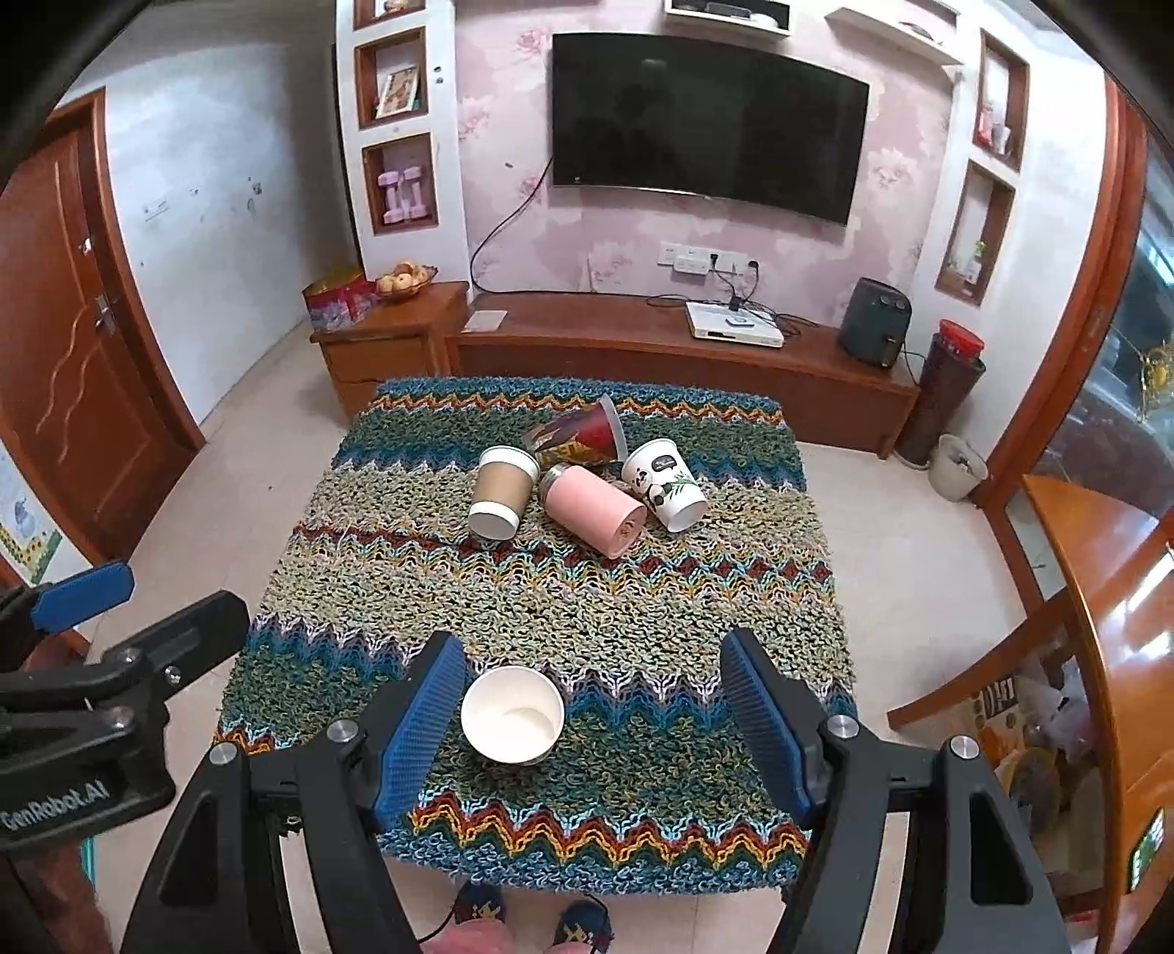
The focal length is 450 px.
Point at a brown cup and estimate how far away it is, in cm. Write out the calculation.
Pixel: (501, 492)
Opposite edges: (494, 541), (512, 448)
Size in the image = √((512 − 494)² + (541 − 448)²) = 95 px
True size ≈ 10.1 cm
Distance = focal length × true size / size in the image = 450 × 10.1 / 95 = 47.8 cm
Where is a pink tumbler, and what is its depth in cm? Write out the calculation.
Pixel: (593, 507)
Opposite edges: (570, 532), (607, 482)
Size in the image = √((607 − 570)² + (532 − 482)²) = 62 px
True size ≈ 6.2 cm
Distance = focal length × true size / size in the image = 450 × 6.2 / 62 = 45.0 cm
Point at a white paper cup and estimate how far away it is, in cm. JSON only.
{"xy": [513, 714], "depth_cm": 30.0}
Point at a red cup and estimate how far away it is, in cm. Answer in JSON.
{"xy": [577, 438], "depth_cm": 51.1}
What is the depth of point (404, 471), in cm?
55.8
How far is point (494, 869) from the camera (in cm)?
27.7
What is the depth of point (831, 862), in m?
0.044
